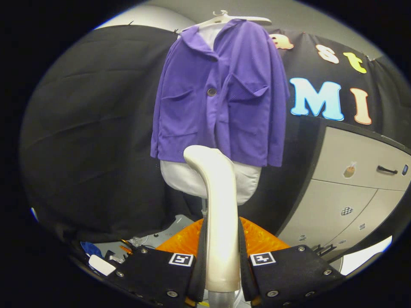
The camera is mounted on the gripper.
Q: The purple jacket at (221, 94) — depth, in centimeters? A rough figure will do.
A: Somewhere near 28 centimeters.
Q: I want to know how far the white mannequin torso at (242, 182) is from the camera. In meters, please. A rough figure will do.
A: 0.32 meters.
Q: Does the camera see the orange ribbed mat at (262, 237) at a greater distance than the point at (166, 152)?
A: No.
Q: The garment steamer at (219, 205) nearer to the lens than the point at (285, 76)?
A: Yes.
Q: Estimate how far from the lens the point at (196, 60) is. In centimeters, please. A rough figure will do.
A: 31 centimeters.
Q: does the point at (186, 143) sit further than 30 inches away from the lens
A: No.
